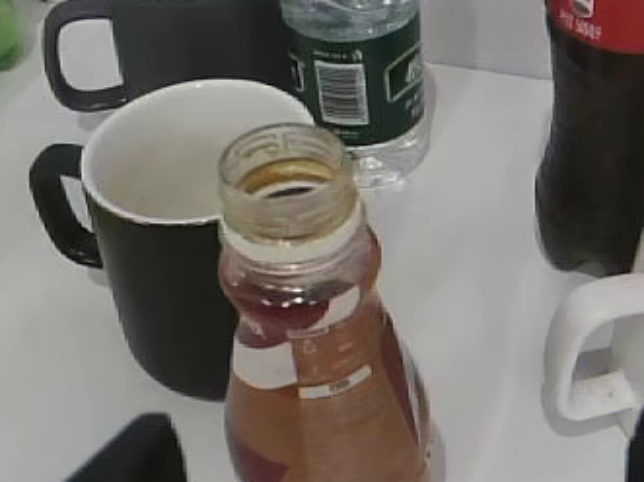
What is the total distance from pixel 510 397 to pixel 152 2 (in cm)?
22.0

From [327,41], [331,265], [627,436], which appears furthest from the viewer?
[327,41]

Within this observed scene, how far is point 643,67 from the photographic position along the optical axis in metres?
0.31

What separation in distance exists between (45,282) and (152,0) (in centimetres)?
12.6

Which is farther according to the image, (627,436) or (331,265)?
(627,436)

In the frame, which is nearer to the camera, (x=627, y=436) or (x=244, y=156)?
(x=244, y=156)

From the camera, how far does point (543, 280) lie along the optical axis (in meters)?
0.38

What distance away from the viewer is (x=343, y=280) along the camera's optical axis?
206 mm

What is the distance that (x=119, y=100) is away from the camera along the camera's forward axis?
48.3 centimetres

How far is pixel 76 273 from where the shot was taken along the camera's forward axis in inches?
16.43

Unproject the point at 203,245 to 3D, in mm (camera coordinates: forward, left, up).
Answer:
(304, 37, -2)

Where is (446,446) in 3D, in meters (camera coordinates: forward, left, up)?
(0.327, -0.043, -0.072)

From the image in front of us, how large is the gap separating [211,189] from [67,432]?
10.3 centimetres

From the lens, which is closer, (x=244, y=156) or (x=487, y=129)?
(x=244, y=156)

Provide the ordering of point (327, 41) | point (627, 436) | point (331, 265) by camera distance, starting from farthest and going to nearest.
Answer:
1. point (327, 41)
2. point (627, 436)
3. point (331, 265)

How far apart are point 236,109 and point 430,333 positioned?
11.2 centimetres

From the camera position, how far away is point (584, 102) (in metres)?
0.33

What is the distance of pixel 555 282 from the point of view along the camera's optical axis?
0.38 m

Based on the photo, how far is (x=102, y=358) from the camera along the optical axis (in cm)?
37.9

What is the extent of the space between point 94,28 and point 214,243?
297mm

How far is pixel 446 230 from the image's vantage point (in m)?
0.41

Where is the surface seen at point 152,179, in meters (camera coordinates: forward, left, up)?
(0.355, 0.061, 0.022)
